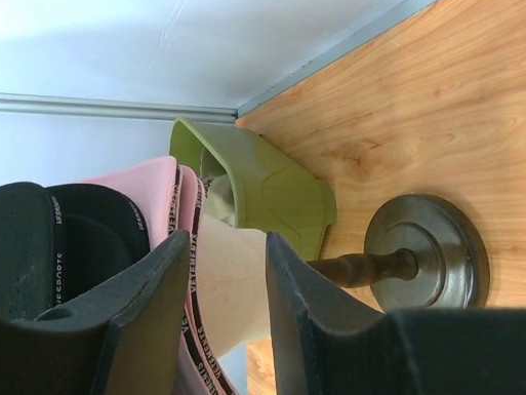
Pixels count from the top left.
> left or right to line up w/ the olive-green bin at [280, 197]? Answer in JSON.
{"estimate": "right"}
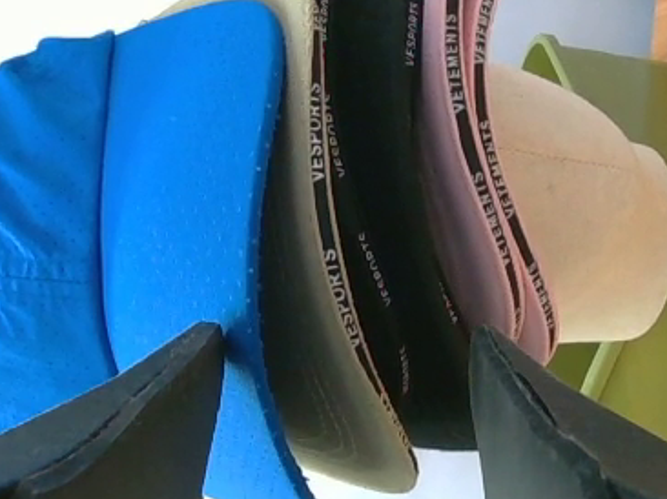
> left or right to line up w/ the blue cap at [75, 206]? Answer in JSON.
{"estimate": "left"}
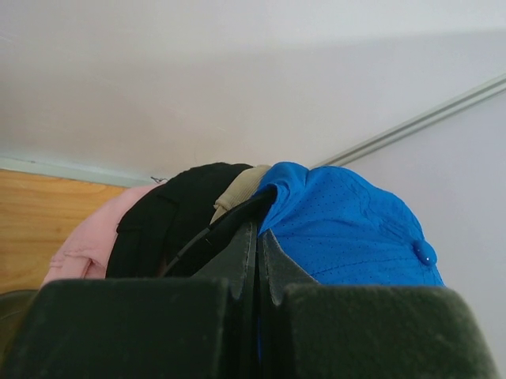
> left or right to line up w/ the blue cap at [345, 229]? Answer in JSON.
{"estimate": "right"}
